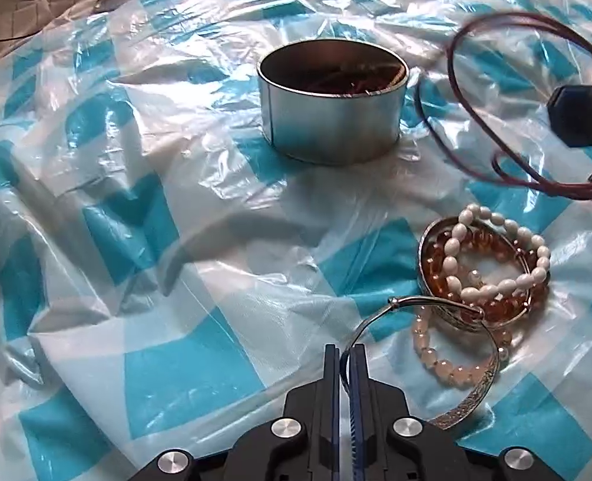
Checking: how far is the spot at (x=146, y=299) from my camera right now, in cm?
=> I'd estimate 19.4 cm.
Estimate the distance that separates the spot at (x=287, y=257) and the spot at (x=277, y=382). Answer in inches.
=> I get 2.9 in.
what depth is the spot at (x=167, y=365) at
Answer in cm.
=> That's 15.0 cm.
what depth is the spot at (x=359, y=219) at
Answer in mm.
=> 194 mm, roughly.
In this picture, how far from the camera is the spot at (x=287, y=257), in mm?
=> I'd estimate 188 mm.
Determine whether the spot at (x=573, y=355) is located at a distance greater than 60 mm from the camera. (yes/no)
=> yes
